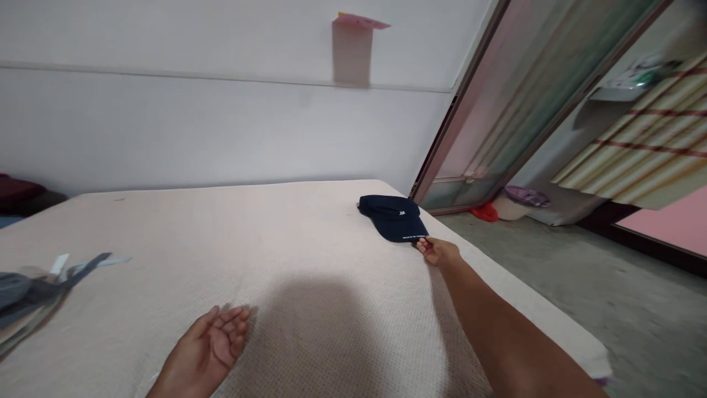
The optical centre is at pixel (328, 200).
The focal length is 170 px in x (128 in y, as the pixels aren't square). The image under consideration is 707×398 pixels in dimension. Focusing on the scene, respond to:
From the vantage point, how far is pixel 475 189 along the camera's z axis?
1.252 meters

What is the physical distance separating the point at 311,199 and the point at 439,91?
0.794 m

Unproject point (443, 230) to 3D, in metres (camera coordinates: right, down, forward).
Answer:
(0.375, 0.131, 0.568)

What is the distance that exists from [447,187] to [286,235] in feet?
3.863

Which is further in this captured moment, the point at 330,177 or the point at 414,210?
the point at 330,177

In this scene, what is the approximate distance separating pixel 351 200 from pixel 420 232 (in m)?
0.264

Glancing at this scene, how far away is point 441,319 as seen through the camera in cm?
32.2

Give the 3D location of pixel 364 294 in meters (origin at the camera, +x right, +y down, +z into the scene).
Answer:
(0.076, 0.259, 0.359)

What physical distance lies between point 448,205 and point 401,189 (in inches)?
23.15

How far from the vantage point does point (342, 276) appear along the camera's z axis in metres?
0.394

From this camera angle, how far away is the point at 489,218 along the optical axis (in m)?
1.326

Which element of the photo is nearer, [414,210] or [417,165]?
[414,210]

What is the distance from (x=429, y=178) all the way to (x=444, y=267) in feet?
2.641

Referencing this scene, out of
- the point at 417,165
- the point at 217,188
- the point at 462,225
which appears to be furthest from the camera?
the point at 462,225

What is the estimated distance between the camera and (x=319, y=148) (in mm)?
778

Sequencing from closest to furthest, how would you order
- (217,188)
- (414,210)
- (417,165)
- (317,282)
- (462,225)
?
(317,282)
(414,210)
(217,188)
(417,165)
(462,225)

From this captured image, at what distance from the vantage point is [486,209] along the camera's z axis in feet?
4.445

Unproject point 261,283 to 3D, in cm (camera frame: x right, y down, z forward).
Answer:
(-14.0, 23.8, 37.0)

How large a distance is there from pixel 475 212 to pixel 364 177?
3.514 ft

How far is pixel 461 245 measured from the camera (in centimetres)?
50.9

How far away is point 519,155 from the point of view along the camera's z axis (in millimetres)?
1122

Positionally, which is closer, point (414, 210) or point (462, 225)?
point (414, 210)

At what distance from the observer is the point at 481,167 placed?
1091 millimetres
